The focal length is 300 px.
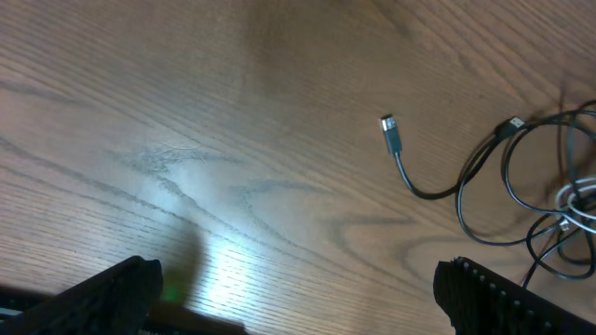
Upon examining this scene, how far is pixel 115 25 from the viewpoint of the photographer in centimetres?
26.3

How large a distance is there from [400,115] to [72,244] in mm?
365

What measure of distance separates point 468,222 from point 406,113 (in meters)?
0.17

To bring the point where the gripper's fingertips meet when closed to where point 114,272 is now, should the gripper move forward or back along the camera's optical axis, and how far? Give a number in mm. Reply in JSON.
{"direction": "back", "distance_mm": 17}

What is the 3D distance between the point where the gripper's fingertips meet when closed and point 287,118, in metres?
0.23

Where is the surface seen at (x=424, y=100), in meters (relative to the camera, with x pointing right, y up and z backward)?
(0.136, 0.074, -0.333)

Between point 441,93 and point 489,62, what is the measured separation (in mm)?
66

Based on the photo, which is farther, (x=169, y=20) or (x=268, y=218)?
(x=268, y=218)

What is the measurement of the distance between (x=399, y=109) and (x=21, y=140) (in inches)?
14.40

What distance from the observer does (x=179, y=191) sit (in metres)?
0.31

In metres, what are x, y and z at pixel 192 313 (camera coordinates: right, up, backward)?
(-0.122, -0.165, -0.340)

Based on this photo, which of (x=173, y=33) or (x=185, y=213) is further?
(x=185, y=213)

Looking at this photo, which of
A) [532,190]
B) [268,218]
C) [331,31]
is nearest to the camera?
[331,31]

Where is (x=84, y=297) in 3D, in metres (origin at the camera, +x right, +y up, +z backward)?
(-0.048, -0.029, -0.066)

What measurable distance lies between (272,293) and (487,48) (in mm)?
369

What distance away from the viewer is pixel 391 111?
1.078 ft

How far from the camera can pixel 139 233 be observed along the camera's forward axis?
12.13 inches

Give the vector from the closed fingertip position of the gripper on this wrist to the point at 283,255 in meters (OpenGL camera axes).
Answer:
(-0.018, -0.066, -0.249)

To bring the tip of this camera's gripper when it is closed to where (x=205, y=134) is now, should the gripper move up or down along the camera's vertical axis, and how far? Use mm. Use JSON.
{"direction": "up", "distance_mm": 67}

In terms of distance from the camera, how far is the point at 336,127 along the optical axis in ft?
1.05

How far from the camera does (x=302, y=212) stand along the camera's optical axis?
0.34 meters

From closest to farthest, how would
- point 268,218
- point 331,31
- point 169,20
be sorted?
point 169,20 → point 331,31 → point 268,218

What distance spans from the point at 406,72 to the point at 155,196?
29.1 cm

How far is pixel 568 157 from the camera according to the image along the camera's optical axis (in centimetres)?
38.8

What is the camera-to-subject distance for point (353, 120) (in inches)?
12.72

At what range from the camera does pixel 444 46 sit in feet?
1.06

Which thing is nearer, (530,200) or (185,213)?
(185,213)
